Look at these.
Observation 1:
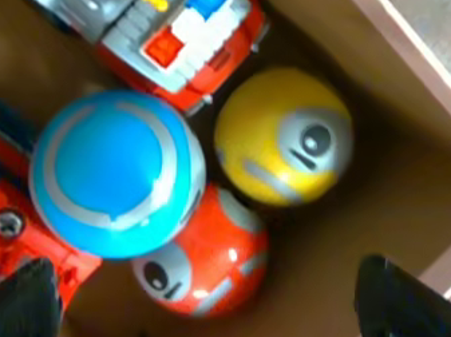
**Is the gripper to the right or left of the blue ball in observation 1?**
right

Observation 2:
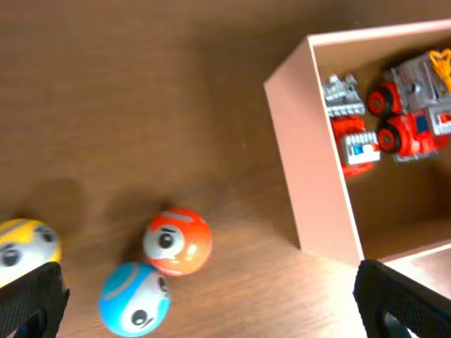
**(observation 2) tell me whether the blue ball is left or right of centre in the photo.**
left

